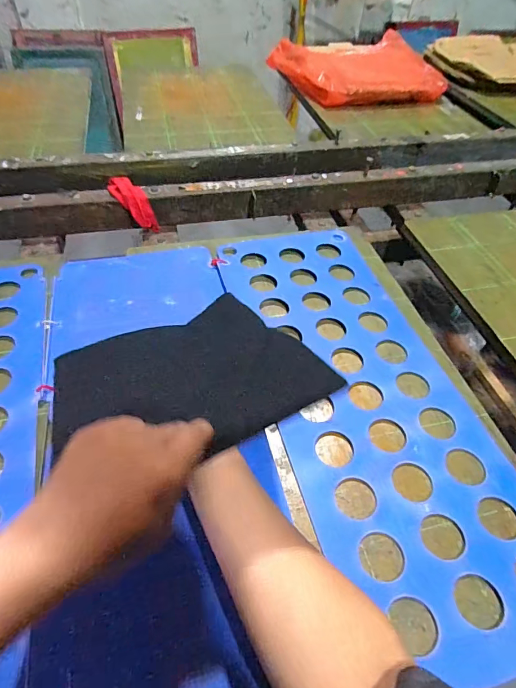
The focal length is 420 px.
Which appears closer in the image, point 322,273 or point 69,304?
point 69,304

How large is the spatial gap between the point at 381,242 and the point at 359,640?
2.194ft

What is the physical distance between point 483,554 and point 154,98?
1153mm

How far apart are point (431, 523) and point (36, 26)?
2644mm

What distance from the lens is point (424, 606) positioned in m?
0.346

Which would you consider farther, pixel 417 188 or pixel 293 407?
pixel 417 188

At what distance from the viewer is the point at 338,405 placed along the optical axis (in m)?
0.474

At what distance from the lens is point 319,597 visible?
0.906ft

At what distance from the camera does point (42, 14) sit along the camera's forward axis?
1985mm

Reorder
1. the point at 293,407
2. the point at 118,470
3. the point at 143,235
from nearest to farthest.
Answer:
the point at 118,470, the point at 293,407, the point at 143,235

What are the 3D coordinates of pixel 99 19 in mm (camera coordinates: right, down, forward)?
(-787, -1617, 2068)

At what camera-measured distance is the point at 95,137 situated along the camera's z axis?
7.092 ft

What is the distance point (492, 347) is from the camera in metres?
0.590

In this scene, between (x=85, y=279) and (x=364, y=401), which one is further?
(x=85, y=279)

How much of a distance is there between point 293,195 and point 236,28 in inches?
81.03

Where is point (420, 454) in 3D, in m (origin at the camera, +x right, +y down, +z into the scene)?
(0.169, 0.115, 0.433)

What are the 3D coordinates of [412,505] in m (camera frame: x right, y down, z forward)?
(0.149, 0.155, 0.399)

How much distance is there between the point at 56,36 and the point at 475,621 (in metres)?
2.698

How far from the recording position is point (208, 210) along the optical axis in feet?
2.382

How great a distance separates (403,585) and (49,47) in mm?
2646

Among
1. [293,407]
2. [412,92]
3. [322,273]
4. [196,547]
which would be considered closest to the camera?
[196,547]

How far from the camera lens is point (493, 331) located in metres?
0.572

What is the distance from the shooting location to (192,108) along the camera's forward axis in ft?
3.380
